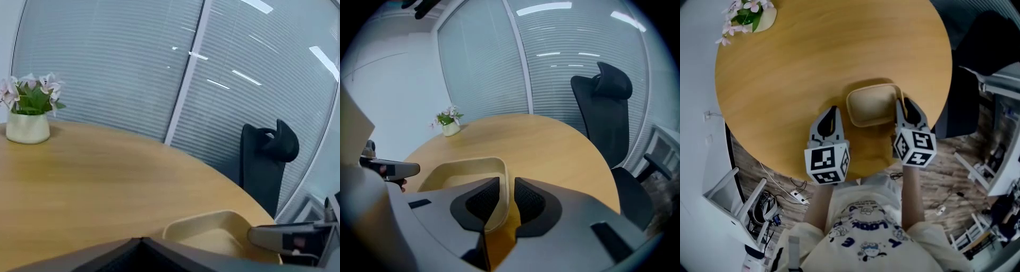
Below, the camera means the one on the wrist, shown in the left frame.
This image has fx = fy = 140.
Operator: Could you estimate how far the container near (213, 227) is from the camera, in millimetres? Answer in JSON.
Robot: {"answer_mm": 192}
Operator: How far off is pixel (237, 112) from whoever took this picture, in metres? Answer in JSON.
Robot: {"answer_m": 0.756}
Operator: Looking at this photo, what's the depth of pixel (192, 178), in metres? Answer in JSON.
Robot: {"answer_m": 0.378}
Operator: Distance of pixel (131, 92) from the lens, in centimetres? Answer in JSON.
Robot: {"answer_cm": 68.5}
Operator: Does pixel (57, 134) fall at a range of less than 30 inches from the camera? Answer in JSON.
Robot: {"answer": true}
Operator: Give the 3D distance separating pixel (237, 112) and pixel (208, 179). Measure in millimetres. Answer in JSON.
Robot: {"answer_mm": 492}
